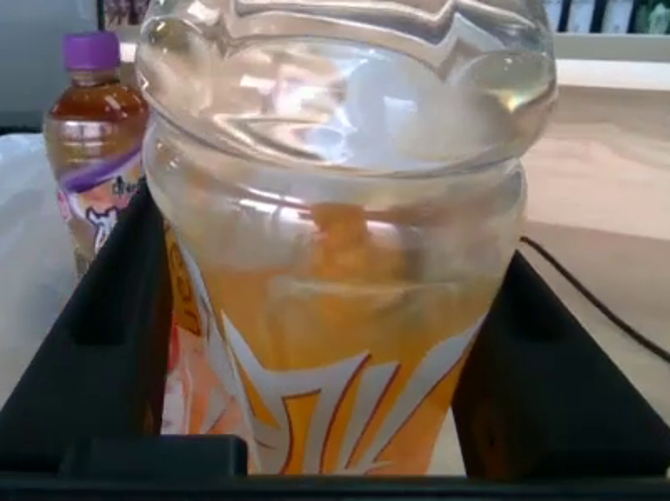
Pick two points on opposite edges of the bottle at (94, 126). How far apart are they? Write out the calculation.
Actual size ≈ 13.8 cm
Edge pixels: (78, 266), (106, 32)
Apparent size = sqrt((106 - 78)^2 + (266 - 32)^2) = 236 px
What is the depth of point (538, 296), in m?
0.090
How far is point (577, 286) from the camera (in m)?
0.439
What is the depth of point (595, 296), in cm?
43.0
